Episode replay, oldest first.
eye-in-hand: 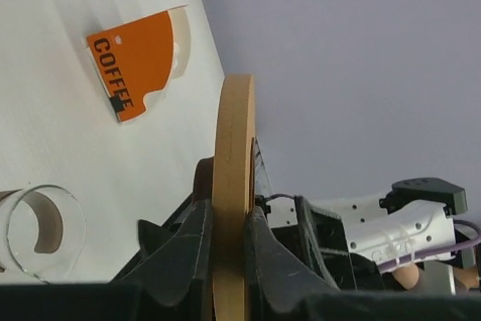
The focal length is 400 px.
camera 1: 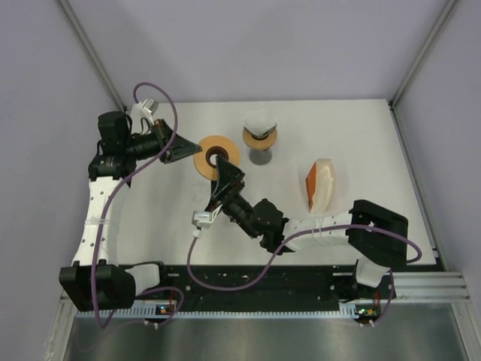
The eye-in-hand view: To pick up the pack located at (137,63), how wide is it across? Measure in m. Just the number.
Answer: 0.130
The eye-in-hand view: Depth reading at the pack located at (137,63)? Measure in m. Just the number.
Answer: 0.524
